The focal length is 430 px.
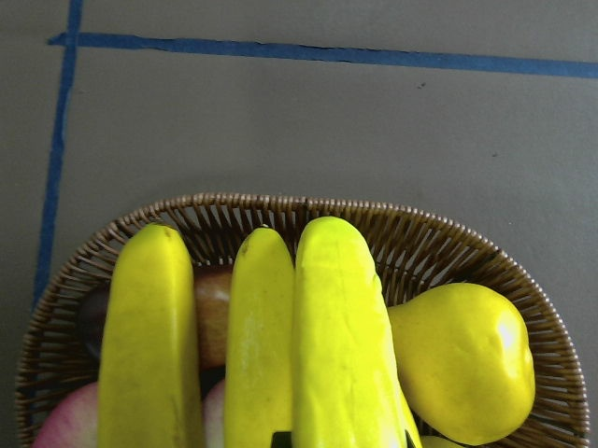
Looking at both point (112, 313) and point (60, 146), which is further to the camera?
point (60, 146)

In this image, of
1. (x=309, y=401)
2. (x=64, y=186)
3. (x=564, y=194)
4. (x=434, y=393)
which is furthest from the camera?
(x=64, y=186)

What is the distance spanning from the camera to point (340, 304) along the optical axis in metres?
0.146

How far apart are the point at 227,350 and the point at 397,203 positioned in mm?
153

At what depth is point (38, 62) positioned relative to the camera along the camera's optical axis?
30.4 centimetres

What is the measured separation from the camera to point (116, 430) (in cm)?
17.4

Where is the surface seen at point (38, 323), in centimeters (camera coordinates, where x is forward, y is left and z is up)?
(24.8, 15.0, -5.8)

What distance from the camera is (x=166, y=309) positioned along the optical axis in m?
0.190

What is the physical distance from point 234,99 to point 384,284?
0.158 meters

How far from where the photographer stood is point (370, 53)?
288mm

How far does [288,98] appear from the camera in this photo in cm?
29.0

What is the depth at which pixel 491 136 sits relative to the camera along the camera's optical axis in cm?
28.0

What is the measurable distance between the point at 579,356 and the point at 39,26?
424 mm

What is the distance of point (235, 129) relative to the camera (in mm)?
292

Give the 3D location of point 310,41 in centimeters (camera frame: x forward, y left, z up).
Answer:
(29.1, -0.7, 12.2)

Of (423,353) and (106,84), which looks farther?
(106,84)

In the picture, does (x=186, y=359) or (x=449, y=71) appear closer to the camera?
(x=186, y=359)

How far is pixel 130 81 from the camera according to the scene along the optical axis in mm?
298

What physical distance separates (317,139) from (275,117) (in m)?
0.032

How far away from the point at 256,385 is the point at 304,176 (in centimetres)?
15.6

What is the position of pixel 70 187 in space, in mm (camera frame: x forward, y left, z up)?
(298, 158, 24)

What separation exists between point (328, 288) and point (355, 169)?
0.148 meters

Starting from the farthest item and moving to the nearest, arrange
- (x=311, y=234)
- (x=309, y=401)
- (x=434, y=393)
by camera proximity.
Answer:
(x=434, y=393) > (x=311, y=234) > (x=309, y=401)
